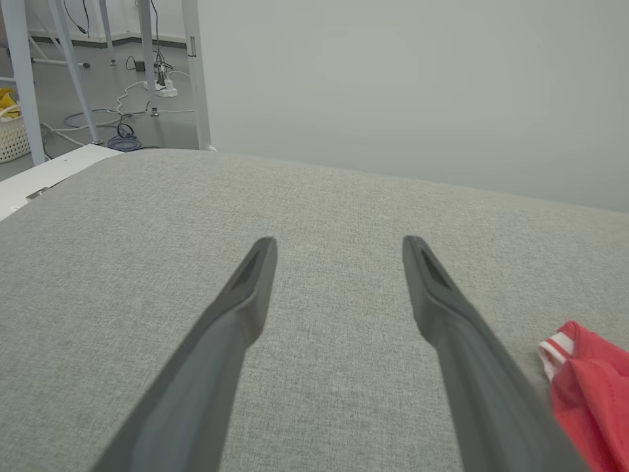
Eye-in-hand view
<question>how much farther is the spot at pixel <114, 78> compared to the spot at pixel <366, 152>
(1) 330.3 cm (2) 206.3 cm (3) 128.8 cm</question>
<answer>3</answer>
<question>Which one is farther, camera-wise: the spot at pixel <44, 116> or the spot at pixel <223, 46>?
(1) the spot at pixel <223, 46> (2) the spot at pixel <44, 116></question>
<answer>2</answer>
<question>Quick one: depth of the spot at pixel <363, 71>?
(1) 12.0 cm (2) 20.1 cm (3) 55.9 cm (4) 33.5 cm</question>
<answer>3</answer>
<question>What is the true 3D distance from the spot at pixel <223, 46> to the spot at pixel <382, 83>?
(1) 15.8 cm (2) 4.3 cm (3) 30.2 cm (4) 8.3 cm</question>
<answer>3</answer>
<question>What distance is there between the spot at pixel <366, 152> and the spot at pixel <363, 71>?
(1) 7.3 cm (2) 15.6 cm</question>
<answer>2</answer>
